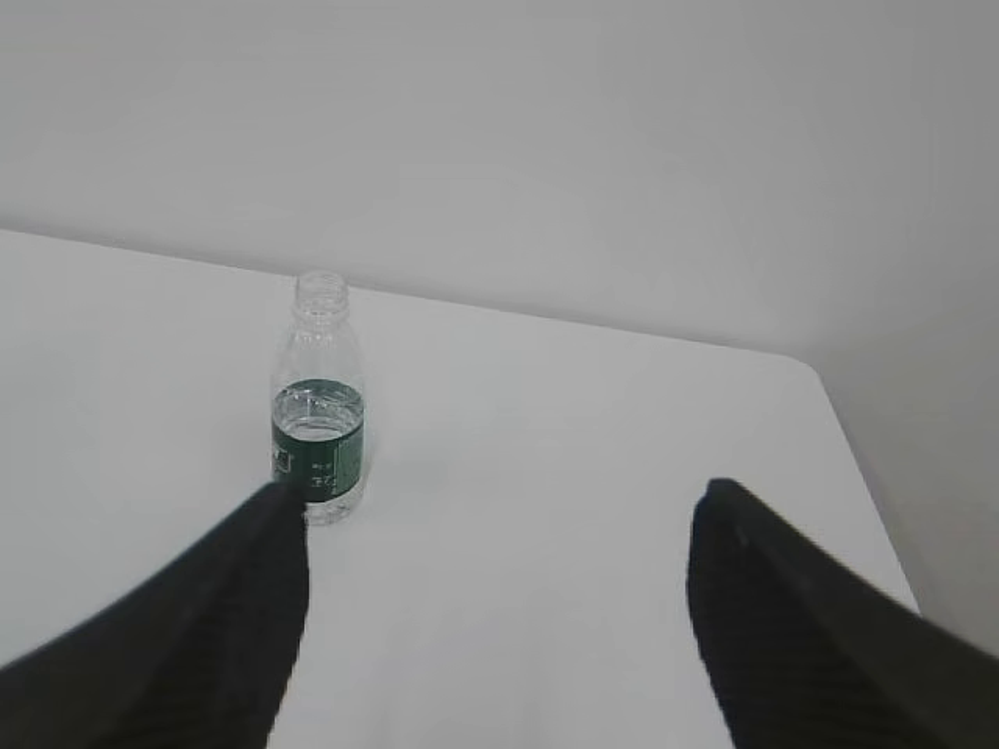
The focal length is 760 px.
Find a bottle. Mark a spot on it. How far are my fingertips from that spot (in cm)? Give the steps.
Where the fingertips would meet: at (495, 506), depth ≈ 12.1 cm
Bottle: at (317, 383), depth ≈ 45.7 cm
Forward = object depth − fingertip depth = 45.7 − 12.1 = 33.6 cm
Right of the fingertips ≈ -10.9 cm
Down from the fingertips ≈ -0.3 cm
Total distance = √(forward² + right² + down²) = √(33.6² + (-10.9)² + (-0.3)²) = 35.3 cm
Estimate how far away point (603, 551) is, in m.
0.527
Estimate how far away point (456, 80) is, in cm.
65.7
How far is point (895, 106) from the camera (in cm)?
63.7
